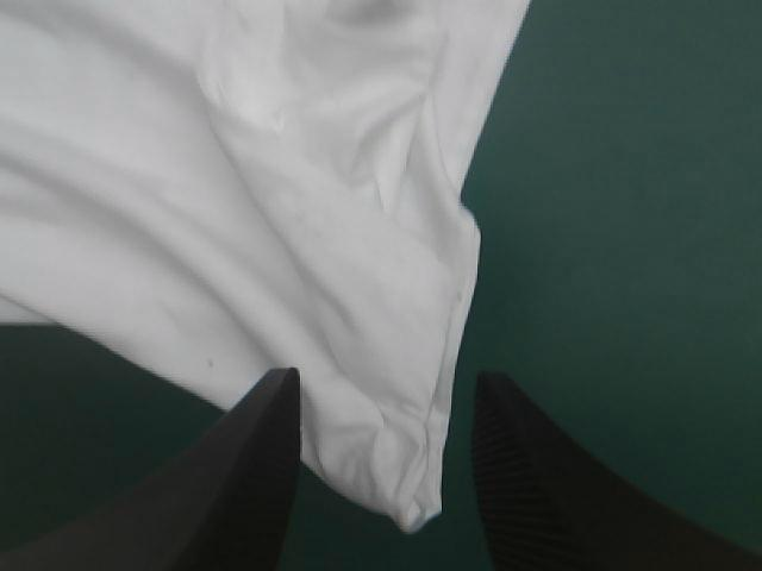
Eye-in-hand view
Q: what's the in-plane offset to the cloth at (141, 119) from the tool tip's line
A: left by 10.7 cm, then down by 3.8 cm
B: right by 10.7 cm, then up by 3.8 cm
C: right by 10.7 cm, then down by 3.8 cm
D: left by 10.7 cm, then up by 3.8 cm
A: D
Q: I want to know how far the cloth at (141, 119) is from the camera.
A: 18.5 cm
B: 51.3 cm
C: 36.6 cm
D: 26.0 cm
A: D
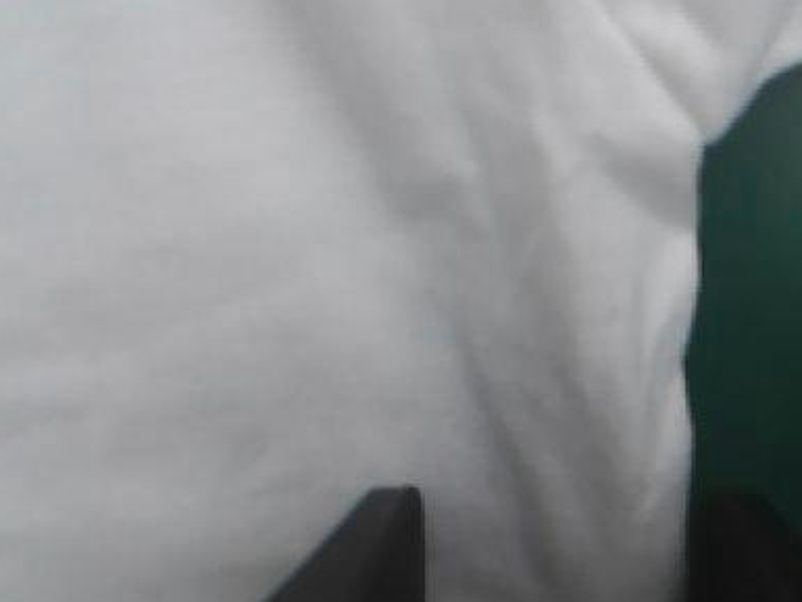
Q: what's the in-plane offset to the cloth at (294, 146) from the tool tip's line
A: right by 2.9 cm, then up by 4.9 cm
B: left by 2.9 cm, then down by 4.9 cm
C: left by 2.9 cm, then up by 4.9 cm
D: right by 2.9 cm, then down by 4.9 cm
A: C
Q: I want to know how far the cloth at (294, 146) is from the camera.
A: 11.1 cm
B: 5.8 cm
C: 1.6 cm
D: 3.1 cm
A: A
